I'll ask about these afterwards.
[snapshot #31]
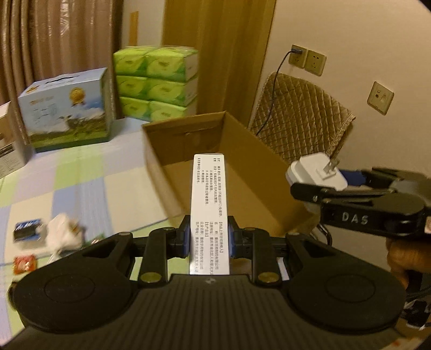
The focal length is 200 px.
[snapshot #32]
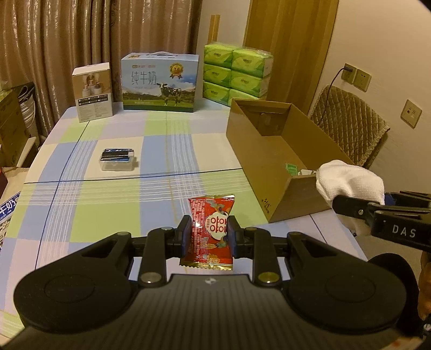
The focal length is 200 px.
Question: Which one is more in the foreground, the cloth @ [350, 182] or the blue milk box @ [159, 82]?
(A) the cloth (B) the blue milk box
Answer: A

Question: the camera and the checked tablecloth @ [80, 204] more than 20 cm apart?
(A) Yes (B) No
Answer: A

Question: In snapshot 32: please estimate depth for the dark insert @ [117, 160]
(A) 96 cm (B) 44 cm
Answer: B

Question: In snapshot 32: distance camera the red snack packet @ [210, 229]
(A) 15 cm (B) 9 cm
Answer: A

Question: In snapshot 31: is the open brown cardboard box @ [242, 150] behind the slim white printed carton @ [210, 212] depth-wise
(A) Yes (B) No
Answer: A

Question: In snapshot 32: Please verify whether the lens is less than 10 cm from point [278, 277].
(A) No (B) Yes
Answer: B

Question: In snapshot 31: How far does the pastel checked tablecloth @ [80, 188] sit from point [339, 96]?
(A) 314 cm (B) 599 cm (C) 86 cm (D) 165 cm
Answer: C

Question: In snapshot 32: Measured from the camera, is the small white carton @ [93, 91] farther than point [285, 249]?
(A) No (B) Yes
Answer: B

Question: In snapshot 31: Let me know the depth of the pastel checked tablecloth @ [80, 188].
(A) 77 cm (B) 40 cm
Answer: B

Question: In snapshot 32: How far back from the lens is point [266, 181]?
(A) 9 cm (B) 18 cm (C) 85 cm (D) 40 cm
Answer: D

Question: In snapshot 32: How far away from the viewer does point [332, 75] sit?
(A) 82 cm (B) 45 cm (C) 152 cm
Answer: A

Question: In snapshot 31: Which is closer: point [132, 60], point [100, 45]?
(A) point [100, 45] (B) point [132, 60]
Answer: B

